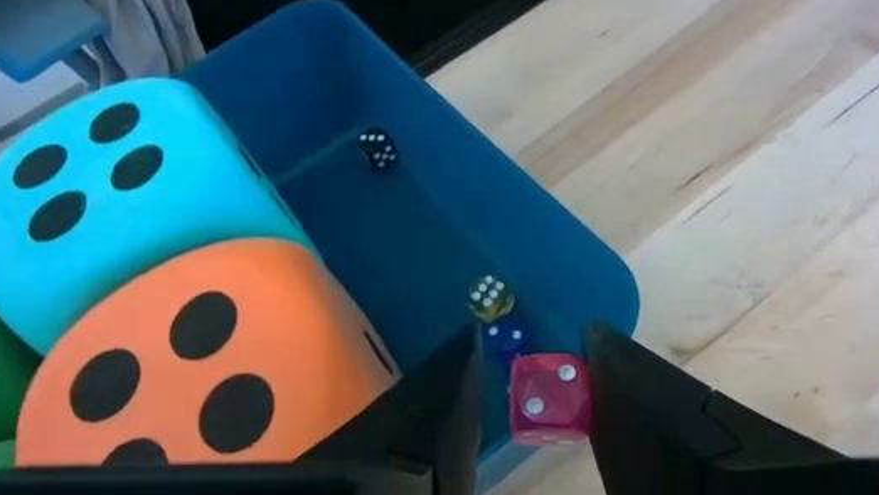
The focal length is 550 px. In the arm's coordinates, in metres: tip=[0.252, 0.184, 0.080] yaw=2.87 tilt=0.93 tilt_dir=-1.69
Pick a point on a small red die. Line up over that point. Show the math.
Small red die: pixel (549, 374)
Going straight down, the gripper lands at: (541, 353)
Gap right in the image ≈ 0.002 m
Gap up in the image ≈ -0.008 m
Image right, in the arm's axes = (cos(yaw), sin(yaw)) = (cos(2.87), sin(2.87)) = (-0.963, 0.268)
Image up, in the arm's axes = (-sin(yaw), cos(yaw)) = (-0.268, -0.963)
Move = gap right × image right + gap up × image up = 0.002 × (-0.963, 0.268) + (-0.008) × (-0.268, -0.963) = (0.000, 0.008) m
Goal = tip + move = (0.252, 0.184) + (0.000, 0.008) = (0.252, 0.192) m
Distance to move = √(0.000² + 0.008²) = 0.008 m
Already lined up (within 0.02 m)? 0.008 < 0.02, so yes
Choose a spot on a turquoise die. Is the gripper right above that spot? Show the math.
Turquoise die: pixel (127, 184)
Going straight down, the gripper lands at: (541, 353)
Gap right in the image ≈ -0.117 m
Gap up in the image ≈ 0.059 m
Image right, in the arm's axes = (cos(yaw), sin(yaw)) = (cos(2.87), sin(2.87)) = (-0.963, 0.268)
Image up, in the arm's axes = (-sin(yaw), cos(yaw)) = (-0.268, -0.963)
Move = gap right × image right + gap up × image up = -0.117 × (-0.963, 0.268) + 0.059 × (-0.268, -0.963) = (0.097, -0.088) m
Goal = tip + move = (0.252, 0.184) + (0.097, -0.088) = (0.349, 0.096) m
Distance to move = √(0.097² + (-0.088)²) = 0.131 m
Lined up (within 0.02 m)? 0.131 ≥ 0.02, so no
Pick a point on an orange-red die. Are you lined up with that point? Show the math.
Orange-red die: pixel (224, 361)
Going straight down, the gripper lands at: (541, 353)
Gap right in the image ≈ -0.073 m
Gap up in the image ≈ 0.004 m
Image right, in the arm's axes = (cos(yaw), sin(yaw)) = (cos(2.87), sin(2.87)) = (-0.963, 0.268)
Image up, in the arm's axes = (-sin(yaw), cos(yaw)) = (-0.268, -0.963)
Move = gap right × image right + gap up × image up = -0.073 × (-0.963, 0.268) + 0.004 × (-0.268, -0.963) = (0.069, -0.023) m
Goal = tip + move = (0.252, 0.184) + (0.069, -0.023) = (0.321, 0.161) m
Distance to move = √(0.069² + (-0.023)²) = 0.073 m
Lined up (within 0.02 m)? 0.073 ≥ 0.02, so no
